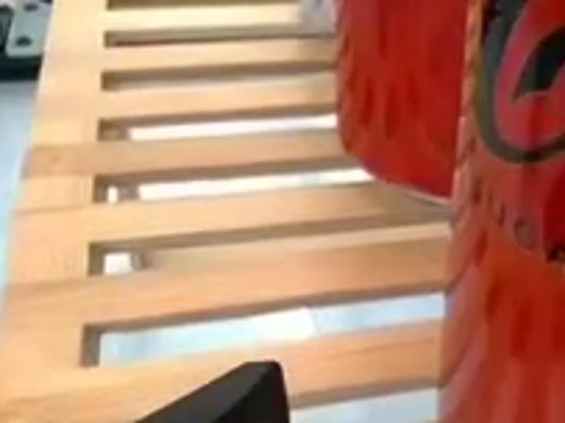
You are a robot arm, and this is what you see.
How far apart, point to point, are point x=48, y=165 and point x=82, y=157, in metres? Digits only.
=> 0.008
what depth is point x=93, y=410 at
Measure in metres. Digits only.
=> 0.173
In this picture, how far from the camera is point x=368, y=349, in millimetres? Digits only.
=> 179
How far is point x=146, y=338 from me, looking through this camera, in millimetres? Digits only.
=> 201
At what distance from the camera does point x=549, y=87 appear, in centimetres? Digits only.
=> 9.5
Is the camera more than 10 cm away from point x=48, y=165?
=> yes
